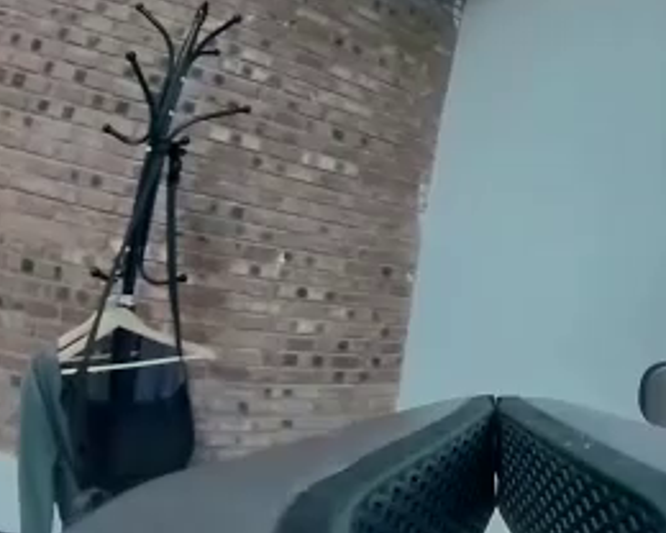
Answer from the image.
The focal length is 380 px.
the surface at x=416, y=119 depth from viewpoint ... 1.5 m
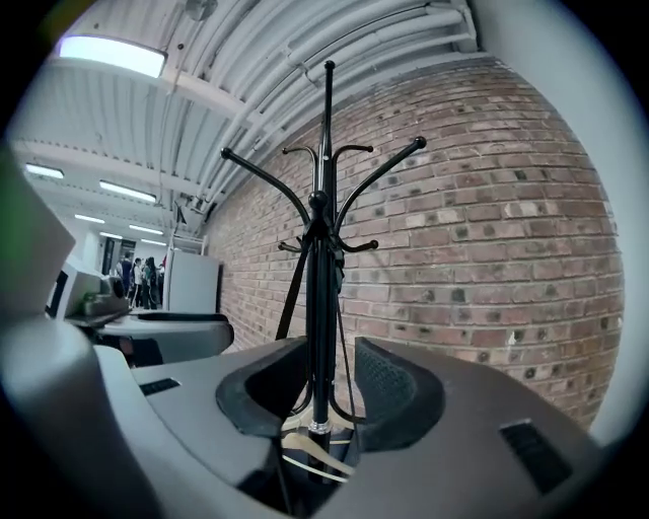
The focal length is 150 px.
the surface at x=274, y=269 depth from viewpoint ... 0.9 m
